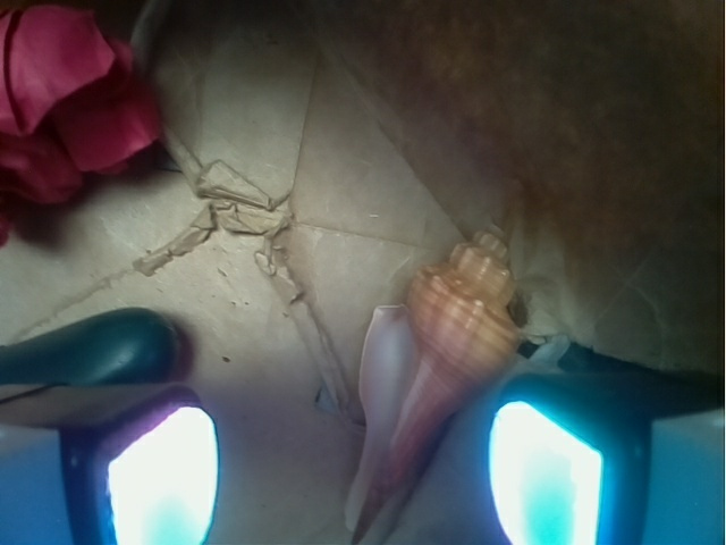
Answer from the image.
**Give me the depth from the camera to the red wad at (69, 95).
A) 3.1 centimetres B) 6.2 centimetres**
B

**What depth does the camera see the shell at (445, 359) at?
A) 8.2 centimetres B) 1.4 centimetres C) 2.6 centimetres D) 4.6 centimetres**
A

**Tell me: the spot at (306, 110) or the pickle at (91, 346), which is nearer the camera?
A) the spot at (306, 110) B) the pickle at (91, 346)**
B

